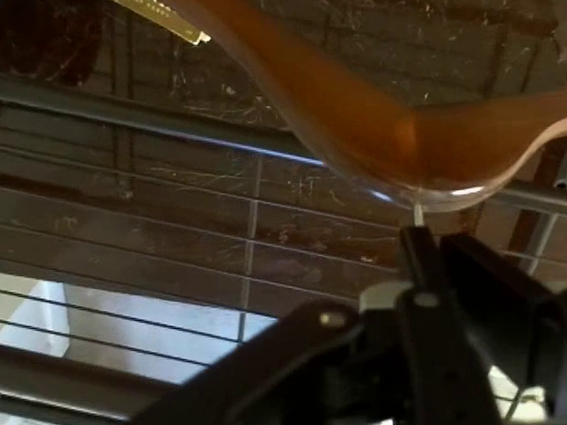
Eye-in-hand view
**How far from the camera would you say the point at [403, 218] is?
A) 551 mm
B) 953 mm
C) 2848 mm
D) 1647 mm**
A

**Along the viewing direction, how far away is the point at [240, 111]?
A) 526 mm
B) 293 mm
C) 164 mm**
A

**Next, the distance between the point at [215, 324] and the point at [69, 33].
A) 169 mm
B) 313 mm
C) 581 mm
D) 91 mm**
B

